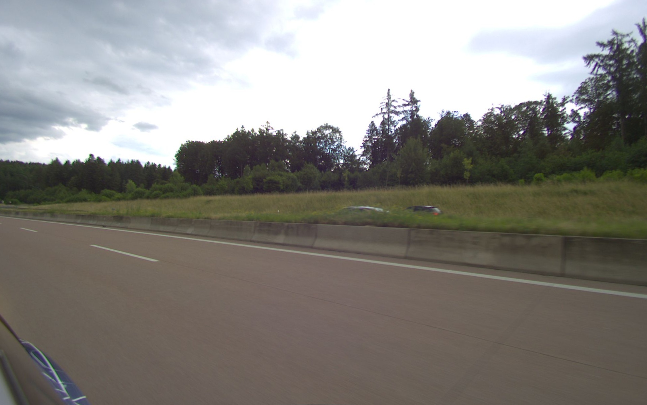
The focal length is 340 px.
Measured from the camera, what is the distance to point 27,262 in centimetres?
925

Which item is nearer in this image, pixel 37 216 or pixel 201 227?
pixel 201 227

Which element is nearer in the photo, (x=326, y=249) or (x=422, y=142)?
(x=326, y=249)

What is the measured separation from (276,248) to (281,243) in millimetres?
961

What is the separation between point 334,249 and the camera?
1084 cm

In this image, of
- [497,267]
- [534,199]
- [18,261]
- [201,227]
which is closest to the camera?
[497,267]

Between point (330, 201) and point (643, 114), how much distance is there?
2735 inches

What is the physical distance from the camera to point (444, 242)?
8656 millimetres

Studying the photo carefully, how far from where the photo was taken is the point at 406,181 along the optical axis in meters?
58.7

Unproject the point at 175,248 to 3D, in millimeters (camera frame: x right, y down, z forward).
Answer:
(-5069, 1629, 11894)

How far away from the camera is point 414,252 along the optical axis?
9.02 metres

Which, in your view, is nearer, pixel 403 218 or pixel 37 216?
pixel 403 218

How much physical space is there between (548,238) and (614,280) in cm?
127

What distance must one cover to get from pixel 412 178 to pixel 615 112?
4889cm

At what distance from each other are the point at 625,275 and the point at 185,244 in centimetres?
1321

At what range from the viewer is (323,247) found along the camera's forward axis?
11114 millimetres

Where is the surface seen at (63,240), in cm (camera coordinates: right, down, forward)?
(-1178, 177, 1551)

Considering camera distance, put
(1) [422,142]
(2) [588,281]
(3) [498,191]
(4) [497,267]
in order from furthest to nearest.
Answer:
(1) [422,142] → (3) [498,191] → (4) [497,267] → (2) [588,281]

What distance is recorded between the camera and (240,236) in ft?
47.3

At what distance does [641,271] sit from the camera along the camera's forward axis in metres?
6.13

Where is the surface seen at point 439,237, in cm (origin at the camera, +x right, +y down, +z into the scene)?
(316, 92, 873)

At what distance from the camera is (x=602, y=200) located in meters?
26.0

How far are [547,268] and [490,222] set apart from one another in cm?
205
